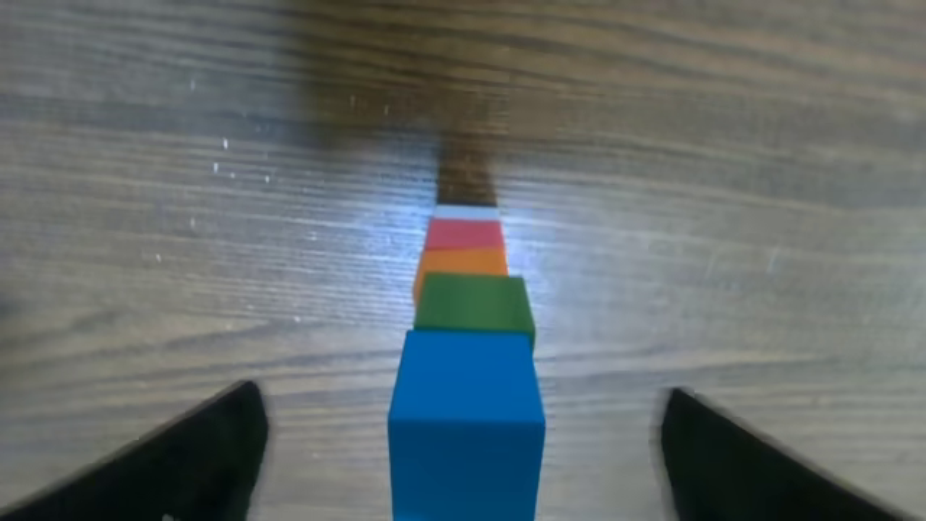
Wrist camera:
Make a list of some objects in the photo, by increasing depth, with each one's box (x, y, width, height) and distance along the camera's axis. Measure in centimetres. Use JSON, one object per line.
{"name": "blue block", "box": [388, 330, 157, 191], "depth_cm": 8.1}
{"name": "green block", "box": [414, 272, 121, 77], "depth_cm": 11.5}
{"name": "orange block", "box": [414, 247, 94, 57], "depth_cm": 13.9}
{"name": "red block", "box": [425, 219, 80, 31], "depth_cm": 16.2}

